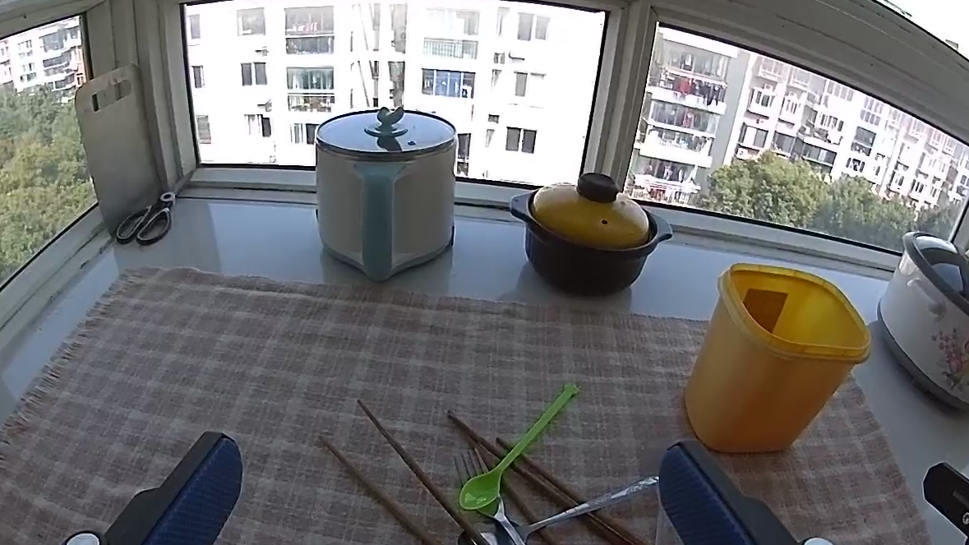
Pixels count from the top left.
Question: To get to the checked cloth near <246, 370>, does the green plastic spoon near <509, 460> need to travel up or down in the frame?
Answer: up

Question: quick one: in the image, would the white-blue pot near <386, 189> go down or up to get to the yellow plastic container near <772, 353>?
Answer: down

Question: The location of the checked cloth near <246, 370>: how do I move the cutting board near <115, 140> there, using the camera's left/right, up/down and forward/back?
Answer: right 29.4 centimetres, then down 29.8 centimetres, then back 15.1 centimetres

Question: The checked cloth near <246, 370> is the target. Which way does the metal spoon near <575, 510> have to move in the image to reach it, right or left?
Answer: left

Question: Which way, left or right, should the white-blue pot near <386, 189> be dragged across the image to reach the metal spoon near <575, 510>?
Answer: right

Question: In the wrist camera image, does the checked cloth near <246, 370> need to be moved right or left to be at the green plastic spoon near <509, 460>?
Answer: right

